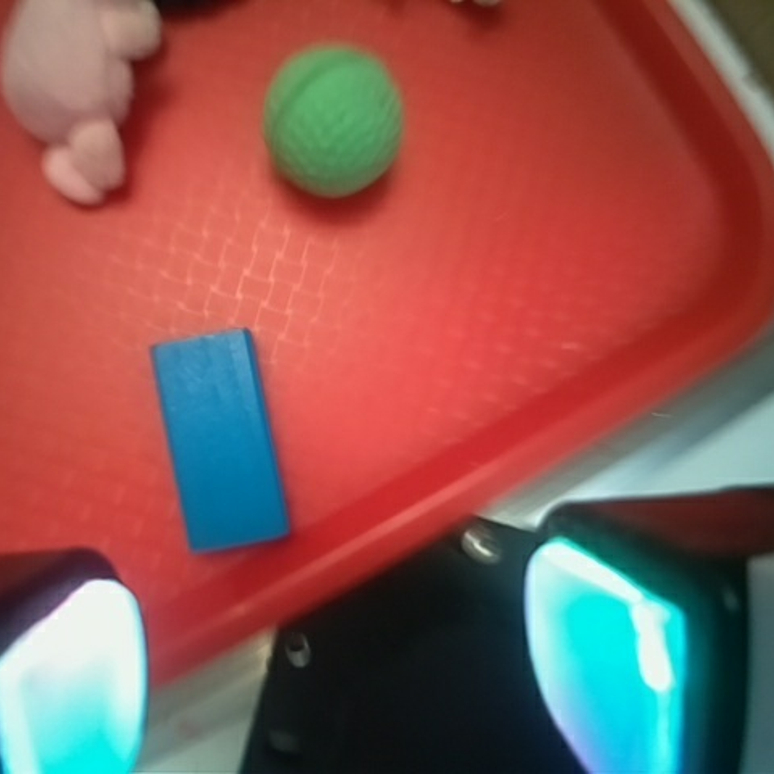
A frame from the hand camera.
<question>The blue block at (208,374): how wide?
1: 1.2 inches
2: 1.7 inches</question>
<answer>1: 1.2 inches</answer>
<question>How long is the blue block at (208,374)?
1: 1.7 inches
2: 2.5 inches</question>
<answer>2: 2.5 inches</answer>
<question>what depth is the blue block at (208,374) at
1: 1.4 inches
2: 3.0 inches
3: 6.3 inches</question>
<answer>3: 6.3 inches</answer>
